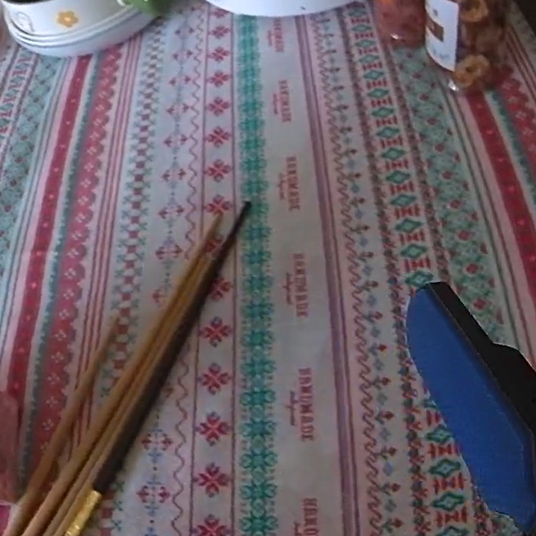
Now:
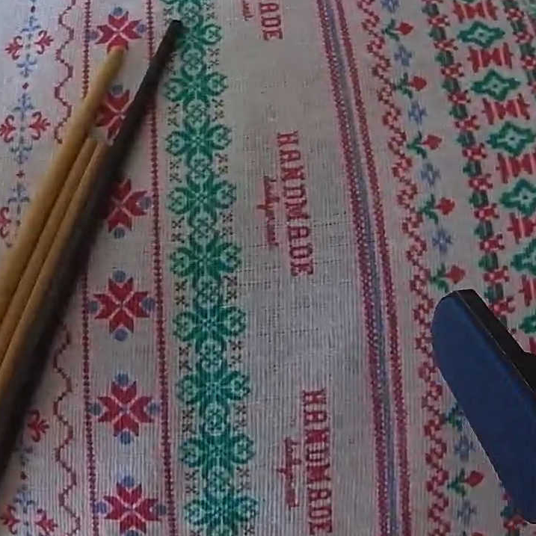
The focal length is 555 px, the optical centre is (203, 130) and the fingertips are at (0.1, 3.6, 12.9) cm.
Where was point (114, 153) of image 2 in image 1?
[215, 264]
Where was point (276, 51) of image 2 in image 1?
[296, 216]
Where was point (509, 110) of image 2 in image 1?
[414, 237]
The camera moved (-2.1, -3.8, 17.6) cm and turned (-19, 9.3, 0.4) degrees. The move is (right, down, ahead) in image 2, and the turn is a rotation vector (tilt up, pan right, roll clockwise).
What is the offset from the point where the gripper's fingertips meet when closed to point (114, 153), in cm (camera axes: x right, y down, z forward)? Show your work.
In image 1: (215, 264)
Lens distortion: small
With the camera's turn undone = (215, 264) rotated by (19, -9.3, -0.4) degrees = (125, 77)
Disparity in y = 77 - 153 = -76 px
Pixels from centre = 77 - 130 = -53 px
Depth = (focal length · move down - pixels from centre · move ahead) / disparity = (555 · (-3.8) - (-53) · 17.6) / (-76) = (-2109 - (-932.8)) / (-76) = -1176.2 / (-76) = 15.5 cm
Right of the camera = (x - centre x) · depth / focal length = (114 - 203) · 15.5 / 555 = -2.5 cm
Down from the camera = (y - centre y) · depth / focal length = (153 - 130) · 15.5 / 555 = 0.6 cm
From the fingertips = (right, down, depth) - fingertips = (-2.5, 0.6, 15.5) - (0.1, 3.6, 12.9) = (-2.6, -3.0, 2.6) cm
Would the fingertips close on that exact spot? no
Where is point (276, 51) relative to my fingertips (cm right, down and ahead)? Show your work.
In image 1: (296, 216)
Lens distortion: small
With the camera's turn undone = (296, 216) rotated by (19, -9.3, -0.4) degrees = (204, 30)
Disparity in x = 204 - 276 = -72 px
Pixels from centre = 204 - 203 = 1 px
Depth = (focal length · move right - pixels from centre · move ahead) / disparity = (555 · (-2.1) - 1 · 17.6) / (-72) = (-1165.5 - 17.6) / (-72) = -1183.1 / (-72) = 16.4 cm
Right of the camera = (x - centre x) · depth / focal length = (276 - 203) · 16.4 / 555 = 2.2 cm
Down from the camera = (y - centre y) · depth / focal length = (51 - 130) · 16.4 / 555 = -2.3 cm
From the fingertips = (right, down, depth) - fingertips = (2.2, -2.3, 16.4) - (0.1, 3.6, 12.9) = (2.1, -5.9, 3.5) cm
Would the fingertips close on that exact spot? no
